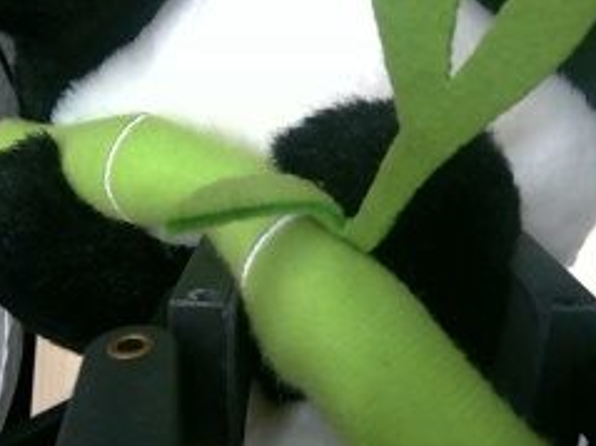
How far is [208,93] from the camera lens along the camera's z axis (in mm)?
91

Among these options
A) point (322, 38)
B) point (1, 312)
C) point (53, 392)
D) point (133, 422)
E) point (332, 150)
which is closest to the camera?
point (133, 422)

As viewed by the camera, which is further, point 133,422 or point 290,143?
point 290,143

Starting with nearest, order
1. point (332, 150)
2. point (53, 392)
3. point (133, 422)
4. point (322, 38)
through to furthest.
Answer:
point (133, 422) → point (332, 150) → point (322, 38) → point (53, 392)

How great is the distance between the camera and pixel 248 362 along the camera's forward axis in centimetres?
8.2

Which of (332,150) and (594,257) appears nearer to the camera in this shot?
(332,150)

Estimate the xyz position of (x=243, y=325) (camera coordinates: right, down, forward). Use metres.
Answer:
(-0.008, 0.015, 0.078)

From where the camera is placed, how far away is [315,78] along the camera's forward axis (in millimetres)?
83

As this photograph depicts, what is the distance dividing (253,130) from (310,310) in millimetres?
32

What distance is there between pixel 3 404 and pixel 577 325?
1.595 ft

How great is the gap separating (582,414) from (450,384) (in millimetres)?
26

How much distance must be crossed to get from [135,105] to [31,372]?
45.5cm

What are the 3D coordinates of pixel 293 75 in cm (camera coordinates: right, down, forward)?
(-0.1, -2.4, 8.7)

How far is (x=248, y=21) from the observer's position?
10.9 cm

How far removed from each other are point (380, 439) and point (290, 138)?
0.044 metres

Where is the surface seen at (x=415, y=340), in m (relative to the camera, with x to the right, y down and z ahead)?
(0.014, 0.014, 0.065)

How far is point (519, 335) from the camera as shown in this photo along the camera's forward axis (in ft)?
0.257

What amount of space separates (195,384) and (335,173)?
0.117 feet

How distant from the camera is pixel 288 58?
0.098 metres

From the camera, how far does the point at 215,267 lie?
0.081m

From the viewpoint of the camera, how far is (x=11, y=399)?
1.499ft

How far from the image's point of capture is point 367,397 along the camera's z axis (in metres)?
0.062

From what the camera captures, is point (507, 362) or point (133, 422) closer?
point (133, 422)
